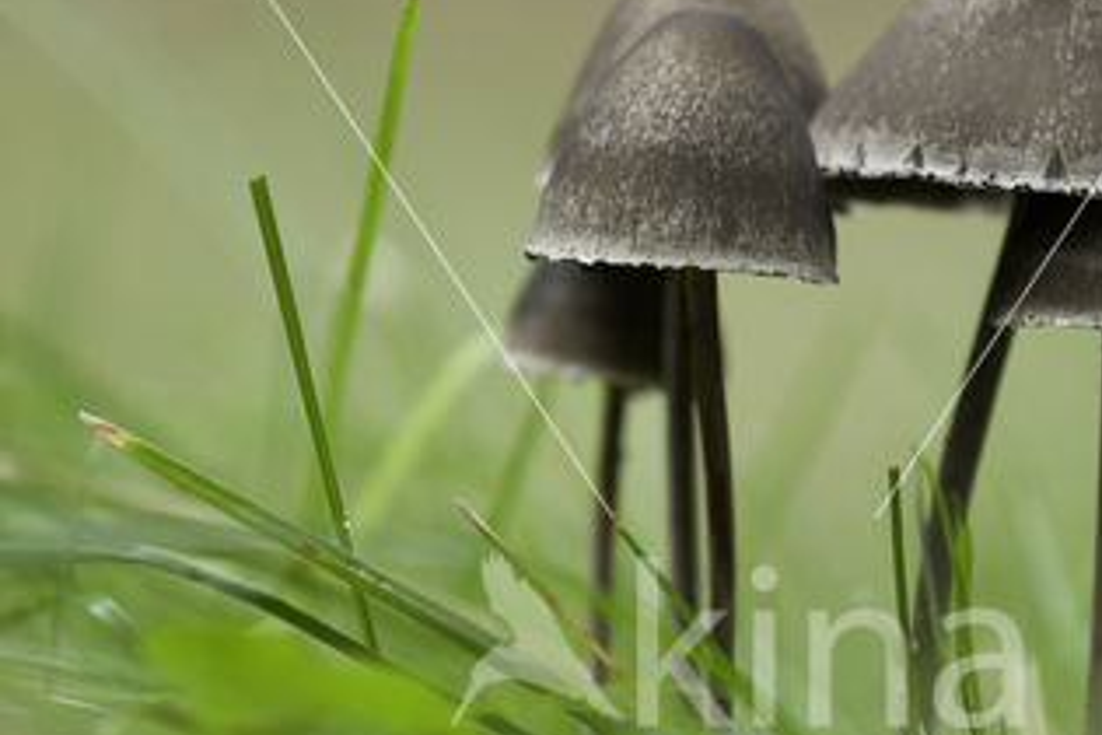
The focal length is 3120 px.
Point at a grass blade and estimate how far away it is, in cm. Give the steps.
Pixel: (306, 386)
Opposite edges: (257, 180), (372, 645)
Apparent size = √((372 − 257)² + (645 − 180)²) = 479 px
Physical size ≈ 3.5 cm
Depth = focal length × physical size / apparent size = 3120 × 3.5 / 479 = 22.8 cm
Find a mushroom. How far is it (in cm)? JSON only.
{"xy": [1054, 99], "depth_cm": 25.4}
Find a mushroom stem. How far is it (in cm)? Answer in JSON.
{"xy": [960, 488], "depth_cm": 28.5}
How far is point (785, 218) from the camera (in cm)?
25.9
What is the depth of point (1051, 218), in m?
0.271
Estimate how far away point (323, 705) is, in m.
0.203
